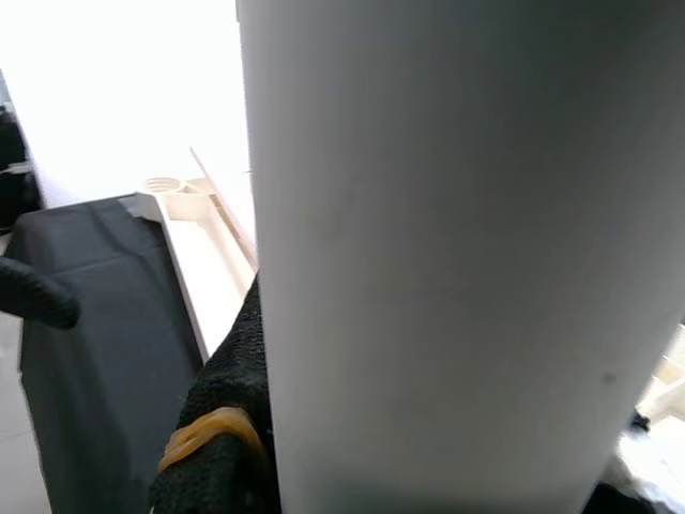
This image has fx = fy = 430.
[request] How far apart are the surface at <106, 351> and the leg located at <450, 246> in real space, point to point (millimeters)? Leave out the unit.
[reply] 301
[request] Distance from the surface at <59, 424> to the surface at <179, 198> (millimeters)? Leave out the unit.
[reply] 237
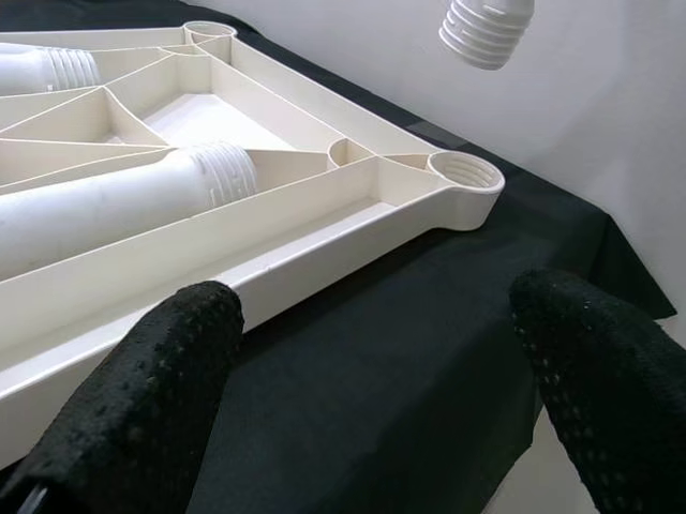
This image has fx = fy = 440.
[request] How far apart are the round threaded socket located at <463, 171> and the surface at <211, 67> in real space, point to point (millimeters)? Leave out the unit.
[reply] 246
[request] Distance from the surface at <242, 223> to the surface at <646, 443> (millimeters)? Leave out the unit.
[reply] 208
